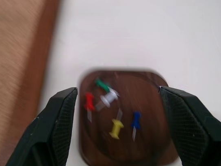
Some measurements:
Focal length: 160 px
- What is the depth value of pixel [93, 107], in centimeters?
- 13.9cm
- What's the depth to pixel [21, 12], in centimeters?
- 16.7cm
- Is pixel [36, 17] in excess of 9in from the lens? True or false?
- False
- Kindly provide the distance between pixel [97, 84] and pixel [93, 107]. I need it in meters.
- 0.022m
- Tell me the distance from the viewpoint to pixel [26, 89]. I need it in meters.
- 0.130m
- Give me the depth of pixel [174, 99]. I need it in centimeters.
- 8.7cm
